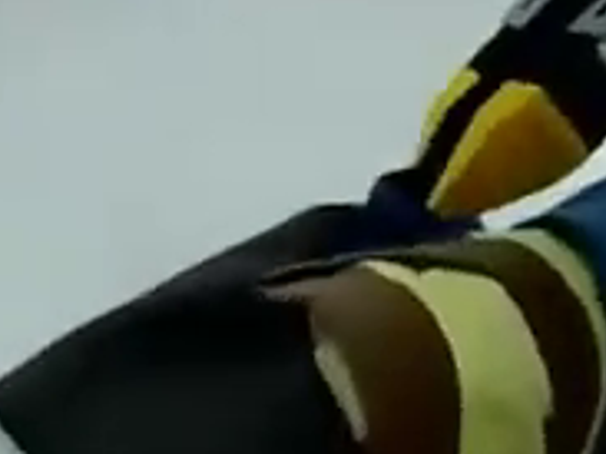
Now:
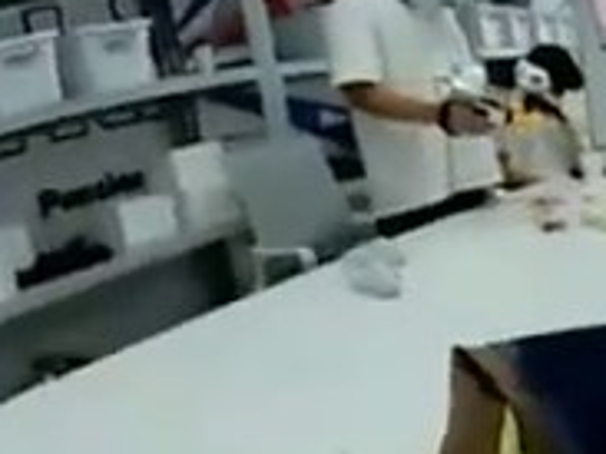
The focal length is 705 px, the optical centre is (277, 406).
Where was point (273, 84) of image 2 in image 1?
out of view
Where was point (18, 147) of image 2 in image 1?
out of view
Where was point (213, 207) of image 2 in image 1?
out of view
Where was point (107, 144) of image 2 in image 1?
out of view
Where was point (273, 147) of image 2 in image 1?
out of view
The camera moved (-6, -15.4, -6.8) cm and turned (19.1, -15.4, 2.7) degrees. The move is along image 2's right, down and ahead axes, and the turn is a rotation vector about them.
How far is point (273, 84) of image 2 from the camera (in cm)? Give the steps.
In image 1: out of view, so can't triangulate
Depth ≈ 255.0 cm
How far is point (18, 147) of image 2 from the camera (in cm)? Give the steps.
In image 1: out of view, so can't triangulate
Depth ≈ 258.3 cm
